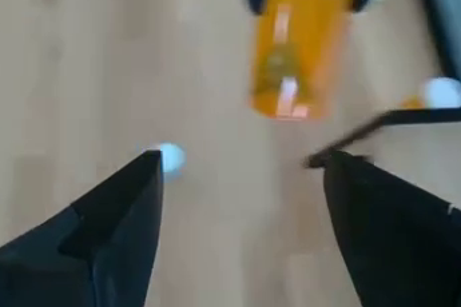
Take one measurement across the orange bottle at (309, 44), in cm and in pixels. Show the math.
Actual span: about 3.9 cm
Edge pixels: (256, 30), (339, 53)
Apparent span = sqrt((339 - 256)^2 + (53 - 30)^2) = 86 px
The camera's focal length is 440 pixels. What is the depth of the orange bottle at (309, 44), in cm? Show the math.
Distance from the camera = focal length * actual span / apparent span = 440 * 3.9 / 86 = 20.0 cm
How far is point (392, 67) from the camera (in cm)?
55.4
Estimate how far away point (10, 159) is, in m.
0.456
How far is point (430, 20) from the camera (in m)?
0.577
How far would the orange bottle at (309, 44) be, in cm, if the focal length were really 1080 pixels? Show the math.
Distance from the camera = focal length * actual span / apparent span = 1080 * 3.9 / 86 = 49.0 cm
